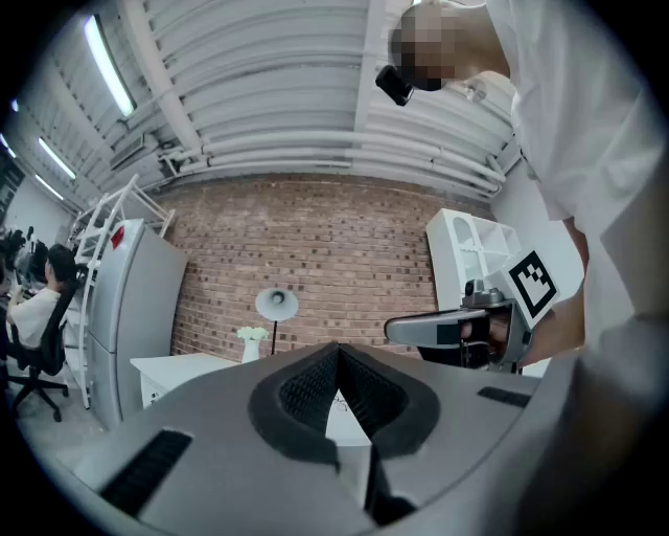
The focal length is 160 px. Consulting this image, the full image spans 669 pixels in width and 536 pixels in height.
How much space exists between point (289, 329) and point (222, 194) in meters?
1.577

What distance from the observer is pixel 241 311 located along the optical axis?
104.1 cm

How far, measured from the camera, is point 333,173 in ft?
5.176

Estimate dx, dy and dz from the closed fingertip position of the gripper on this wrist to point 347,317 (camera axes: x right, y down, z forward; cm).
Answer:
(7.5, 30.5, 96.2)

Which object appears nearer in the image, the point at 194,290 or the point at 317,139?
the point at 194,290

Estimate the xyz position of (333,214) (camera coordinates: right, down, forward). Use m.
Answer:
(-0.015, -0.470, 1.371)

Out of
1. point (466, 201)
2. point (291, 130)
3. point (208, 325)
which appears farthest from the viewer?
point (466, 201)

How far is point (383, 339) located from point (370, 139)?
167.5 centimetres

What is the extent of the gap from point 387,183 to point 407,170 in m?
0.265

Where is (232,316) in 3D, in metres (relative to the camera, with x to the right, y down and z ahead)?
(-0.764, 0.372, 1.022)

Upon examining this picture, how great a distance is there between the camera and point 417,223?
54.91 inches

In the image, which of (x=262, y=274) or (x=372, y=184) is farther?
(x=372, y=184)

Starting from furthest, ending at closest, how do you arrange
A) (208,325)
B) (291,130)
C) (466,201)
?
(466,201) > (291,130) > (208,325)

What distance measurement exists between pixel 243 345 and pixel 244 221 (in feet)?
3.453

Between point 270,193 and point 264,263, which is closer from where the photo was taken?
point 264,263

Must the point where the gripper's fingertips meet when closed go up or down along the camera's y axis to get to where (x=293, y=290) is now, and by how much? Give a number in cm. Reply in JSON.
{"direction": "down", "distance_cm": 12.1}

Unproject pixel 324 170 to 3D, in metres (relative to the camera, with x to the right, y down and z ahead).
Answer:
(-0.122, -1.061, 1.577)

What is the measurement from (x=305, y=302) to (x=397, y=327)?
995 mm

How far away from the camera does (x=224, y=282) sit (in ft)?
3.620

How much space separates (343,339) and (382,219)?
3.504 ft

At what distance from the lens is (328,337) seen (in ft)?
3.346

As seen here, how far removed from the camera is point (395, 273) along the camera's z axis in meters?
1.203

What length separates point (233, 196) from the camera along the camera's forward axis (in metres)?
1.407

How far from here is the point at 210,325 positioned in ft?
3.231

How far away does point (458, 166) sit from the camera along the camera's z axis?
1371mm

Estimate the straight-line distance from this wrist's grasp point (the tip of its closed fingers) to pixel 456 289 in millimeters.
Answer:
1120

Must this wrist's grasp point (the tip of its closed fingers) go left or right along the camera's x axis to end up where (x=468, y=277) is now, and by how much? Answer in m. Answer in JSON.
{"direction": "right", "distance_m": 0.913}
